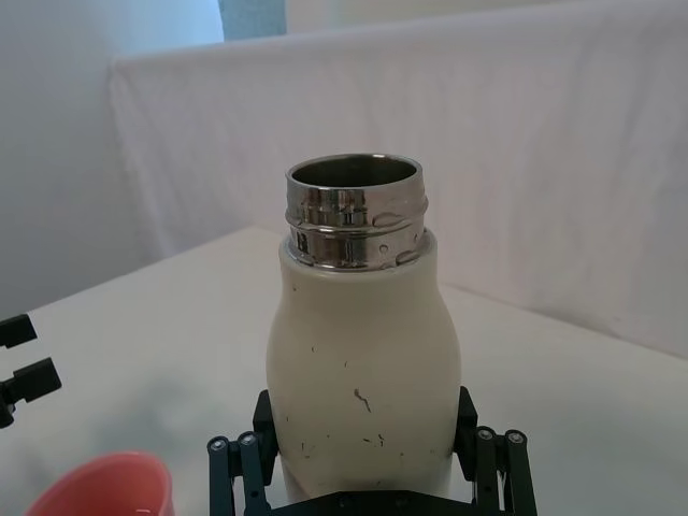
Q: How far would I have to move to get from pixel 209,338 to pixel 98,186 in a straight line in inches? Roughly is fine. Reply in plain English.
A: Around 24 inches.
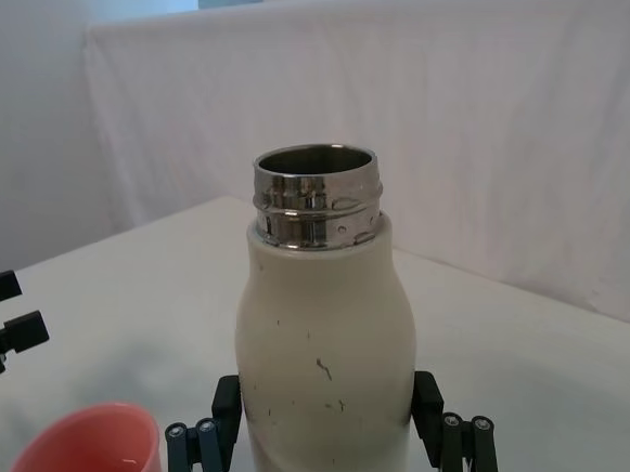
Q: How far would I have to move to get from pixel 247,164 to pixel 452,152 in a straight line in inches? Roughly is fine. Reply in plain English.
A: Around 14 inches.
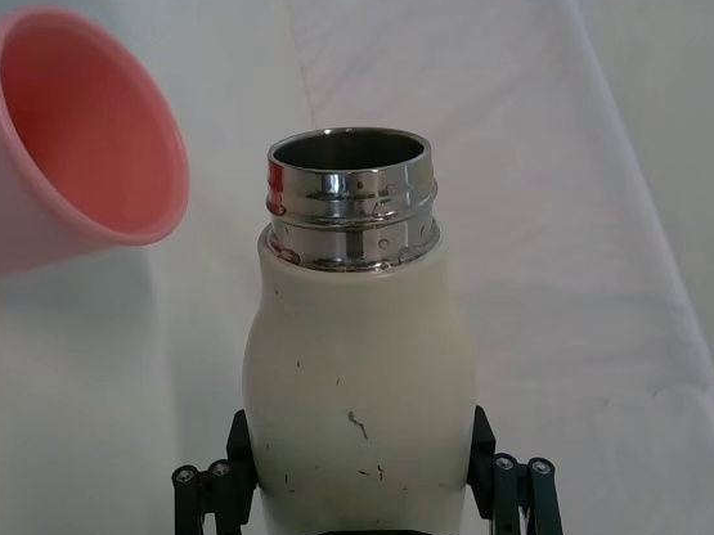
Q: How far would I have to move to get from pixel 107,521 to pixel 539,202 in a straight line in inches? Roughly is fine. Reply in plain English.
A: Around 17 inches.
